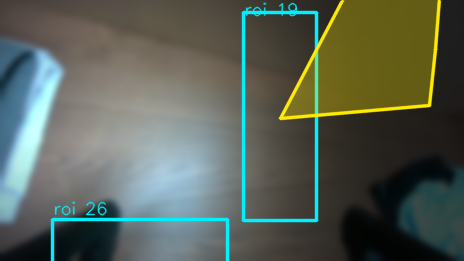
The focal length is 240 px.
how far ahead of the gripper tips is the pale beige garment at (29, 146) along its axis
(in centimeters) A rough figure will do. approximately 21 cm
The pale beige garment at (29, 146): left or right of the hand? left
